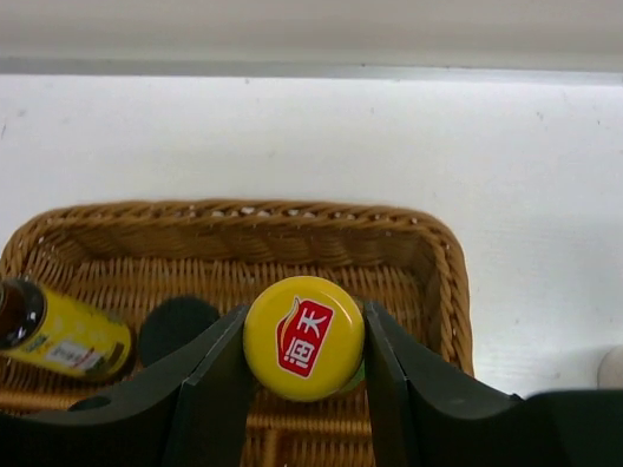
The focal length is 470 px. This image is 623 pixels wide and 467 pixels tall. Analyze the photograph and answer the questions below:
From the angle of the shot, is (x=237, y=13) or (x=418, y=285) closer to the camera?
(x=418, y=285)

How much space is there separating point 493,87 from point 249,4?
8.60 inches

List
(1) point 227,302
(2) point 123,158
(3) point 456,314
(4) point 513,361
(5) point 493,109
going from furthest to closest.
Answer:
(2) point 123,158 > (5) point 493,109 > (1) point 227,302 > (4) point 513,361 > (3) point 456,314

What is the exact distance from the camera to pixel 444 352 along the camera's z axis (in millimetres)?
246

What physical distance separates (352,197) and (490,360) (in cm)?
15.4

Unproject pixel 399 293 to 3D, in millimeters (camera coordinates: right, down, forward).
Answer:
(59, 40, 311)

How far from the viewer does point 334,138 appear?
1.267ft

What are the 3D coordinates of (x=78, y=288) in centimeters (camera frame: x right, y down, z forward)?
(-17.1, 4.0, 34.3)

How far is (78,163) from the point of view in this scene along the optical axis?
408 mm

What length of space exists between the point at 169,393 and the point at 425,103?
0.361m

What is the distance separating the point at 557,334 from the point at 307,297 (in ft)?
0.809

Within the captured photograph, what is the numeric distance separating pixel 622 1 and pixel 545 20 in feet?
0.171

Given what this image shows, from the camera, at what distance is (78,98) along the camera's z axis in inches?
17.36

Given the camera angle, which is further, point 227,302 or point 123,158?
point 123,158

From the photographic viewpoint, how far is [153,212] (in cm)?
30.5

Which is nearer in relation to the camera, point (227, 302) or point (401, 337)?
point (401, 337)

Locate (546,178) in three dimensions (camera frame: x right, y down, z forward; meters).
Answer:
(0.179, -0.042, 0.348)

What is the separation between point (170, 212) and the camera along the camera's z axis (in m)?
0.303

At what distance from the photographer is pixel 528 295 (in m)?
0.312

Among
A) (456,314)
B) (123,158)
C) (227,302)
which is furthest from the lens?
(123,158)

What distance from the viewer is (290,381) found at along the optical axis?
11.7 cm

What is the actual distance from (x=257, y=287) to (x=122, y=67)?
0.909 ft

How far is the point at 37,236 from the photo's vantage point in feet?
1.012
